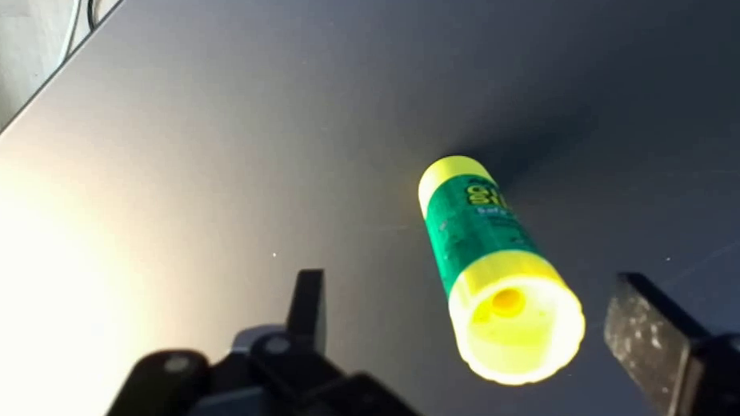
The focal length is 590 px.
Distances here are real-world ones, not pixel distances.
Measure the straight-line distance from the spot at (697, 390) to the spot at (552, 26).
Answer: ~16.8 cm
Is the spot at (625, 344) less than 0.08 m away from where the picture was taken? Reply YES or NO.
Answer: NO
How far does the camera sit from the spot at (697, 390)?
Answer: ~9.6 cm
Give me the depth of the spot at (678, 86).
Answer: ~23.9 cm
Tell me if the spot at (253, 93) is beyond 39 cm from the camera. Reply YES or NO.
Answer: NO
